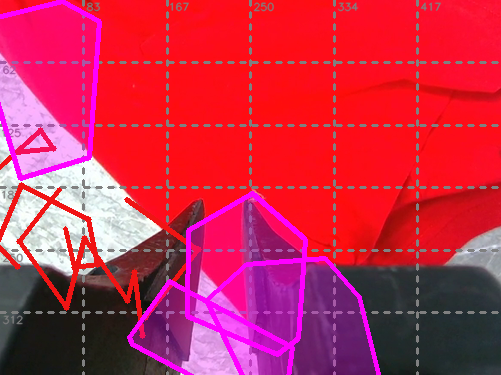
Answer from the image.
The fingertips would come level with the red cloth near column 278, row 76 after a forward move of 10.1 cm.
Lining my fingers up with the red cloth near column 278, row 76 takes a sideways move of 3.3 cm to the right.
